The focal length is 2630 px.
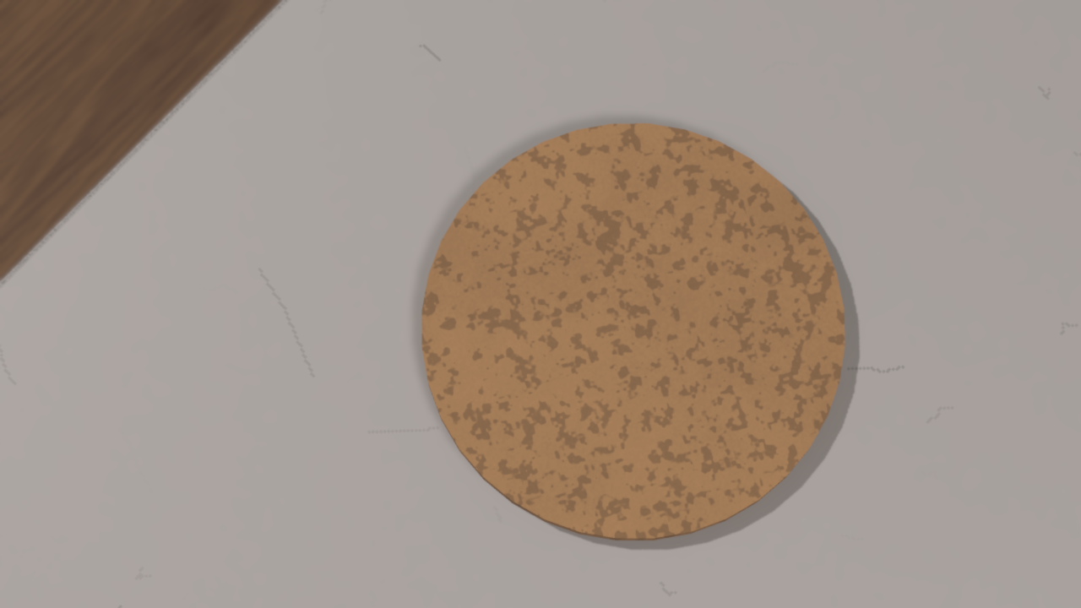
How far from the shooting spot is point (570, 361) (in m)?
0.584

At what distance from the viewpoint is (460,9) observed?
1.985ft

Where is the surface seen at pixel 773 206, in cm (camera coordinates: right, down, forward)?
(5.2, -2.2, 59.2)

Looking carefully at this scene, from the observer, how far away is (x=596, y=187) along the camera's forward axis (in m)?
0.592

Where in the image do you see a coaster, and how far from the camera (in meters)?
[632, 331], 0.586 meters

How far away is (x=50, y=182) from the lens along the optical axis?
153.4 centimetres

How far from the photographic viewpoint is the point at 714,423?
58.1 cm

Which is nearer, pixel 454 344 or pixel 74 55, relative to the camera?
pixel 454 344

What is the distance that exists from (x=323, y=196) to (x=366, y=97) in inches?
0.99

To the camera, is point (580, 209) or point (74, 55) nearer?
point (580, 209)

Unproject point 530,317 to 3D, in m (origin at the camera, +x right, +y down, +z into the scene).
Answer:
(-0.002, 0.003, 0.586)

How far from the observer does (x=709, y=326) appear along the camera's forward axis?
1.922 ft

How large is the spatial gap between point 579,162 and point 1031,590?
0.138 m

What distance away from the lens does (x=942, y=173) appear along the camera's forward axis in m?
0.598

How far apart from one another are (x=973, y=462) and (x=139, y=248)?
0.632 ft

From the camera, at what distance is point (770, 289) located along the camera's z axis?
58.8cm

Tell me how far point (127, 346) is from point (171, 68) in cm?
98.0

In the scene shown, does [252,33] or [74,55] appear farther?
[74,55]
